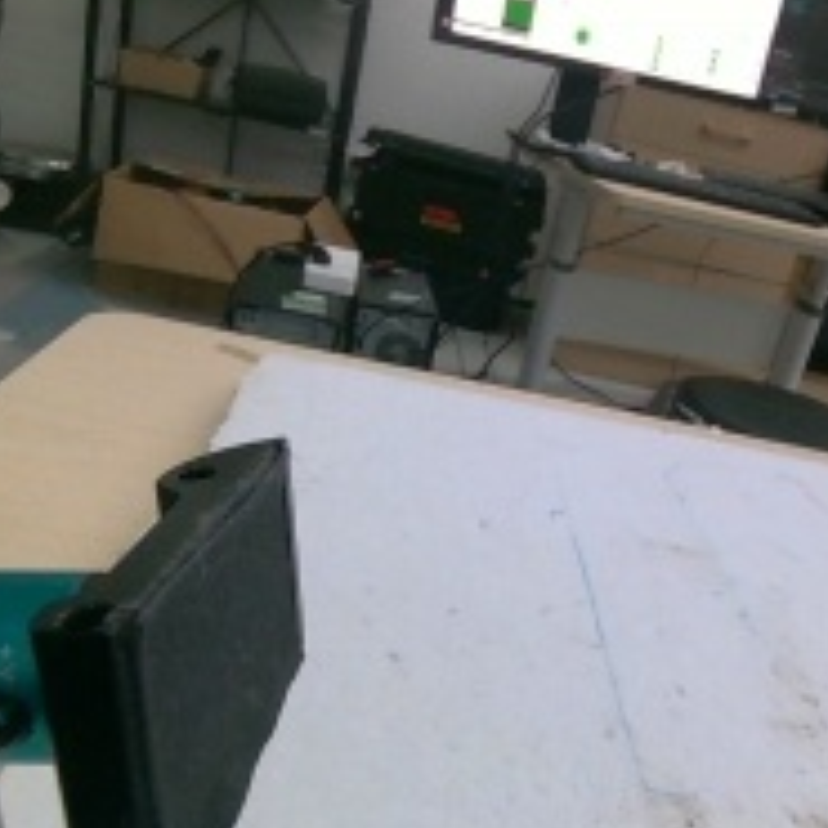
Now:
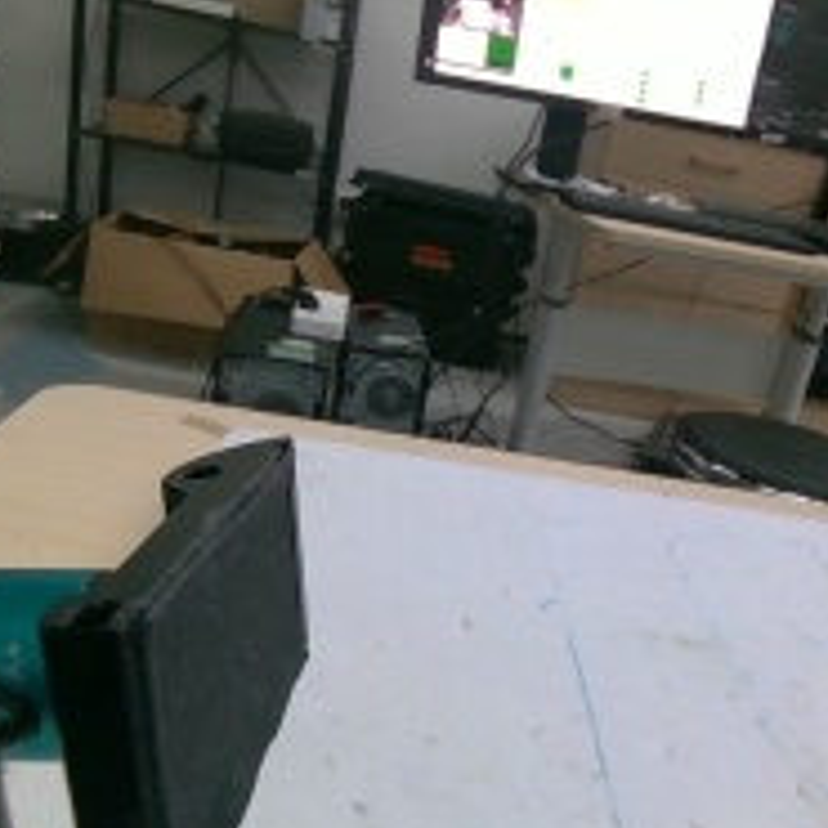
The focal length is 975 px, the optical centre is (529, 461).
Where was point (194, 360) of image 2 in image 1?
[205, 311]
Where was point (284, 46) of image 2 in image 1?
[299, 2]
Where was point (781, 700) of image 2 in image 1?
[760, 600]
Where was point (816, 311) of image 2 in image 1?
[821, 283]
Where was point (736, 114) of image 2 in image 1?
[748, 83]
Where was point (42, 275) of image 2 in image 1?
[54, 224]
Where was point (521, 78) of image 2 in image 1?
[537, 41]
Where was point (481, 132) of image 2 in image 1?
[494, 93]
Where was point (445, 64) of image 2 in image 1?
[461, 24]
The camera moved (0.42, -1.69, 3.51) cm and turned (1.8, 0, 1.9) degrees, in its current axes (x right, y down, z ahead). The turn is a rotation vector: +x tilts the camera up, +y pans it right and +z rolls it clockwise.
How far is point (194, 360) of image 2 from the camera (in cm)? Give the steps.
Match in image 1: (205, 311)
Lens distortion: small
With the camera's turn undone = (205, 311) rotated by (-1.8, 0, -1.9) degrees = (202, 353)
Parallax in x = 202 - 194 = 8 px, too small to triangulate
Depth ~ 249.9 cm
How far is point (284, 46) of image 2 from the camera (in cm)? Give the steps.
Match in image 1: (299, 2)
Lens distortion: small
With the camera's turn undone = (299, 2) rotated by (-1.8, 0, -1.9) degrees = (288, 47)
Parallax in x = 288 - 284 = 4 px, too small to triangulate
Depth ~ 280.4 cm
